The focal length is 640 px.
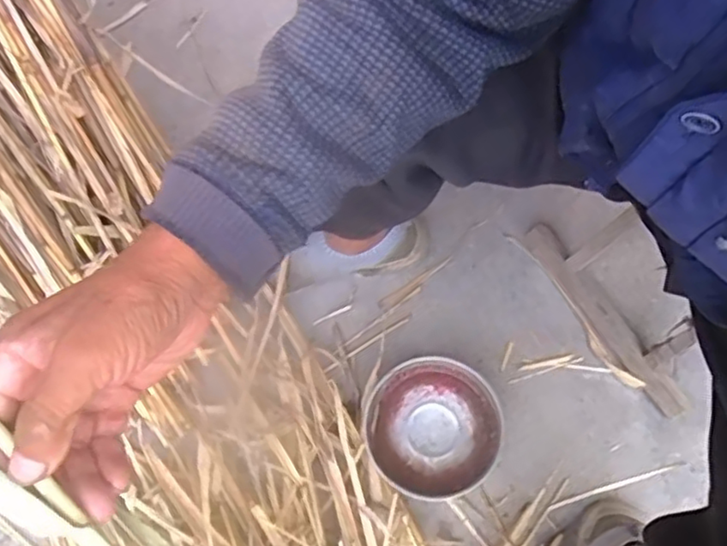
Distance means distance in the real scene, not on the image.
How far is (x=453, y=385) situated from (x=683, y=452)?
11.80 inches

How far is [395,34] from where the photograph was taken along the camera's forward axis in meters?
0.33

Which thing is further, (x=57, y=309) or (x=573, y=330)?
(x=573, y=330)

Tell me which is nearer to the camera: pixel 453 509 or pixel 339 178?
pixel 339 178

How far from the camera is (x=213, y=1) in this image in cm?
99.1

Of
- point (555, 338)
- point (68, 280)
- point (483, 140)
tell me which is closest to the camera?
point (483, 140)

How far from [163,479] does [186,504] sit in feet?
0.14

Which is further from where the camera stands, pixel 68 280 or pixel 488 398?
pixel 488 398

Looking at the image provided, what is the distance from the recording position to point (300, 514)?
30.01 inches

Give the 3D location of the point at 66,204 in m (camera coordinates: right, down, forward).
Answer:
(-0.303, -0.069, 0.648)

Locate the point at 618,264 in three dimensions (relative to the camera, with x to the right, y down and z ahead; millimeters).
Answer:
(352, -11, 878)

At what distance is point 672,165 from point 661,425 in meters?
0.62

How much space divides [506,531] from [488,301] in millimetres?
294

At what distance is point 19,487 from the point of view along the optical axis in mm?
281

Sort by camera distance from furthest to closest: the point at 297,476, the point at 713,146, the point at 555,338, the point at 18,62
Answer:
the point at 555,338 → the point at 297,476 → the point at 18,62 → the point at 713,146

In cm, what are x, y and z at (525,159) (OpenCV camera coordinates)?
(12.8, -9.0, 50.2)

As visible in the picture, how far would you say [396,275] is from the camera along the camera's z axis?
0.88 meters

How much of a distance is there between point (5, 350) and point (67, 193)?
377 millimetres

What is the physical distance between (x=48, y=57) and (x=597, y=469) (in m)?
0.77

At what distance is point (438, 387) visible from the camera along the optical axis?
0.82 m

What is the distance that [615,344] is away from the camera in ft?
2.69

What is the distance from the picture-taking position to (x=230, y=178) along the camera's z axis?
0.32 meters

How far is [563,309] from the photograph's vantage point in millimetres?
872
